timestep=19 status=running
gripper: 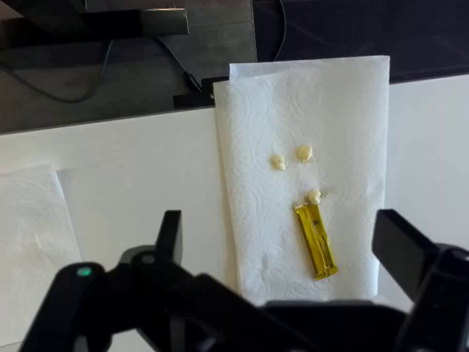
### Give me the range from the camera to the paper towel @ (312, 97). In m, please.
Approximately 0.372 m.

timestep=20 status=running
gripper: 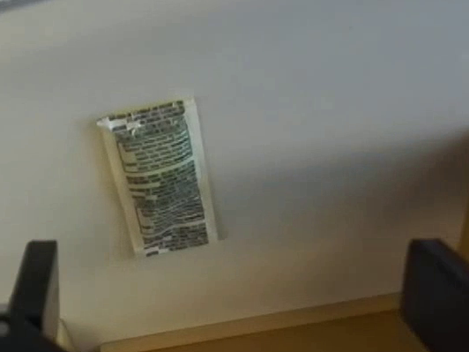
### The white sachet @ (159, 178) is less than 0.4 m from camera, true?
Yes.

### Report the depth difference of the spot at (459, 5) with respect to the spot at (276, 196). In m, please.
Approximately -0.047 m.

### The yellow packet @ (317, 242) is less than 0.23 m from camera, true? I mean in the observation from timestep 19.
No.

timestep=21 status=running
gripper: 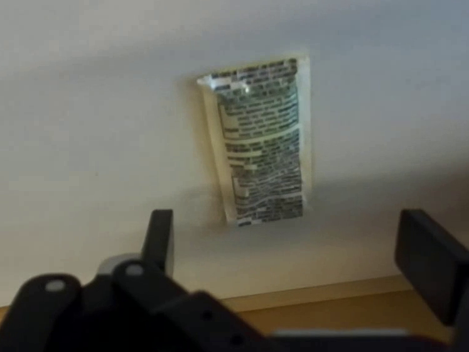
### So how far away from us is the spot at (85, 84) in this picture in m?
Approximately 0.144 m.

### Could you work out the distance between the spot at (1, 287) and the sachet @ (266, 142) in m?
Approximately 0.154 m.

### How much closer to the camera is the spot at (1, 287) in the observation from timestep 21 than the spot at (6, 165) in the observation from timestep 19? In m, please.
0.094 m.

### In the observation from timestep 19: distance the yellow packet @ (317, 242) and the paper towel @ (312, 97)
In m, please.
Approximately 0.158 m.

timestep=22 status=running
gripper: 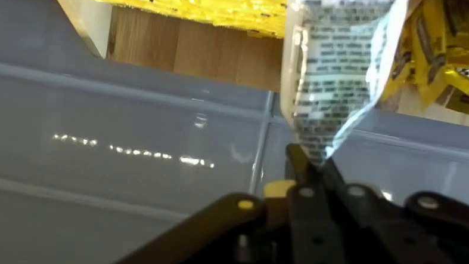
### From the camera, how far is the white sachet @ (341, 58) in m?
Approximately 0.126 m.

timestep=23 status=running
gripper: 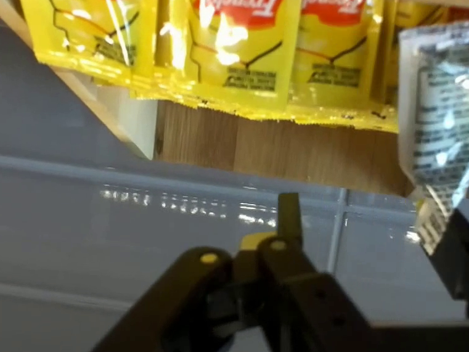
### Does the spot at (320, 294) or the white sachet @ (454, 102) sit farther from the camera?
The white sachet @ (454, 102).

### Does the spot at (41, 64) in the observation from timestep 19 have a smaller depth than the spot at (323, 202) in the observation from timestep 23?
No.

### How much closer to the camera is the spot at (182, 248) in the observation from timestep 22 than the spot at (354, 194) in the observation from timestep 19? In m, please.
0.305 m.

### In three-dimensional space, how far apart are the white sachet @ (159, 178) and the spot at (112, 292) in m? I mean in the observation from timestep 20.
Approximately 0.078 m.

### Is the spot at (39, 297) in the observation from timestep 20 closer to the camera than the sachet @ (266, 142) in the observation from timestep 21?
Yes.

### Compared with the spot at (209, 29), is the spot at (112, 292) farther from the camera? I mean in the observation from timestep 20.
Yes.

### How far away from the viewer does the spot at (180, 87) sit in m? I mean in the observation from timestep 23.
Approximately 0.148 m.

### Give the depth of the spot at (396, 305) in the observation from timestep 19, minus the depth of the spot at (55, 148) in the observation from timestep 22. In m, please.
0.080 m.

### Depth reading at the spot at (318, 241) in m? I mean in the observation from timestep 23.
Approximately 0.345 m.

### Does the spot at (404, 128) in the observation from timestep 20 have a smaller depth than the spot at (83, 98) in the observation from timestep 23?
No.

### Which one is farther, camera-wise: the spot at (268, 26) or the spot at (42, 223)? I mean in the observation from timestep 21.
The spot at (42, 223).

